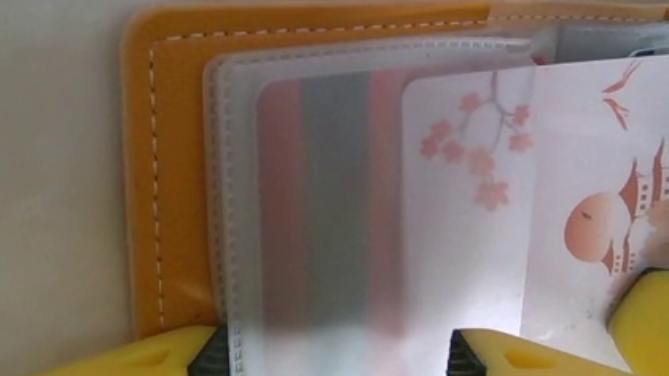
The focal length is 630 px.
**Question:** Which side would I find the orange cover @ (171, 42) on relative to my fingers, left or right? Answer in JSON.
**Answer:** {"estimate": "left"}

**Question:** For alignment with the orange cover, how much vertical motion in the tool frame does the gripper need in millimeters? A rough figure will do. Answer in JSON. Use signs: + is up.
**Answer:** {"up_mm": 47}

